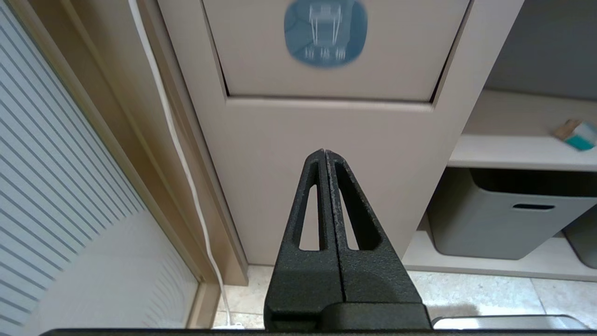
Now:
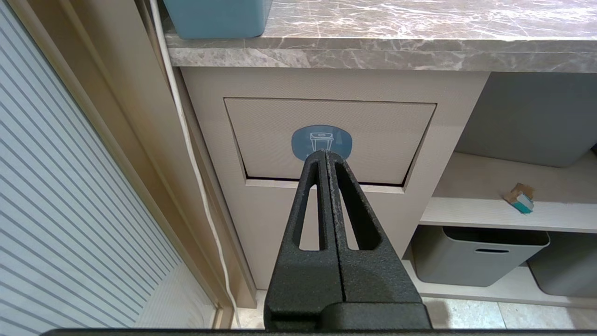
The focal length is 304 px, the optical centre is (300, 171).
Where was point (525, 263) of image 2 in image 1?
[563, 231]
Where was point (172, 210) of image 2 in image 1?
[126, 131]
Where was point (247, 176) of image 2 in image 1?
[228, 93]
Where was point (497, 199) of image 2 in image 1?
[545, 136]
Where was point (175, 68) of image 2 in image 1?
out of view
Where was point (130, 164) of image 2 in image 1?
[42, 28]
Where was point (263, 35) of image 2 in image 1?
out of view
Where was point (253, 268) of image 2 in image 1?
[243, 236]
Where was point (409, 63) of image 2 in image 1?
out of view
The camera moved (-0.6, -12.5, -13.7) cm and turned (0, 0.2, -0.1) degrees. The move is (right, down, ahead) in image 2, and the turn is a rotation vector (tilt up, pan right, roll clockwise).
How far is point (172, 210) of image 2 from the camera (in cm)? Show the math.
Same point in image 1: (126, 131)
Lens distortion: small
Without the rotation = (126, 131) rotated by (0, -0.2, 0.1) degrees = (125, 131)
Parallax in y = 131 - 210 = -79 px
Pixels from centre = 131 - 171 = -40 px
Depth = (focal length · move down - pixels from centre · move ahead) / parallax = (304 · (-12.5) - (-40) · (-13.7)) / (-79) = (-3800 - 548) / (-79) = -4348 / (-79) = 55.0 cm
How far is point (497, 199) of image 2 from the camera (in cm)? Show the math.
Same point in image 1: (545, 136)
Lens distortion: small
Without the rotation = (545, 136) rotated by (0, -0.2, 0.1) degrees = (543, 137)
Parallax in y = 137 - 199 = -62 px
Pixels from centre = 137 - 171 = -34 px
Depth = (focal length · move down - pixels from centre · move ahead) / parallax = (304 · (-12.5) - (-34) · (-13.7)) / (-62) = (-3800 - 465.8) / (-62) = -4265.8 / (-62) = 68.8 cm
